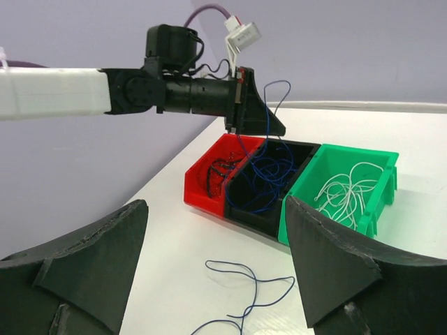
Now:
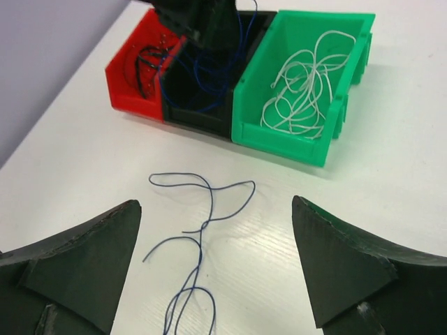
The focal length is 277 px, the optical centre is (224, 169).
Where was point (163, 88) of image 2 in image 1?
[227, 192]
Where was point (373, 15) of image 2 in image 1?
[397, 154]
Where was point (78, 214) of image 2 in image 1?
[140, 286]
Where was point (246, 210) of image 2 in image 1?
[286, 303]
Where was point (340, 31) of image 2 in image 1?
[371, 163]
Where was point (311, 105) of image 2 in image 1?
[348, 217]
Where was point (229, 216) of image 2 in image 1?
[269, 304]
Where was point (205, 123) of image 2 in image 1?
[257, 223]
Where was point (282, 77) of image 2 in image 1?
[324, 192]
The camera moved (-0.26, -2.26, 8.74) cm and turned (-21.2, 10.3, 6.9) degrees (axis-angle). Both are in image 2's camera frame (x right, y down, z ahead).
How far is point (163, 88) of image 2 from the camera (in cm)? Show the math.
Same point in image 1: (227, 192)
Lens distortion: small
With the camera's turn undone = (227, 192) rotated by (21.2, -10.3, -6.9) degrees = (172, 89)
Parallax in x = 172 − 163 = 9 px, too small to triangulate
Estimated depth ≈ 38.4 cm
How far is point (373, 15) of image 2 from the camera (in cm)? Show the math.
Same point in image 1: (397, 154)
Lens distortion: small
With the camera's turn undone = (397, 154) rotated by (21.2, -10.3, -6.9) degrees = (338, 32)
Parallax in x = 338 − 373 = -35 px
Pixels from centre = 338 − 224 = 114 px
Depth = (focal length × move right − pixels from centre × move ahead) ÷ parallax = (277 × (-0.26) − 114 × 8.74) ÷ (-35) = (-72.02 − 996.36) ÷ (-35) = -1068.38 ÷ (-35) = 30.5 cm
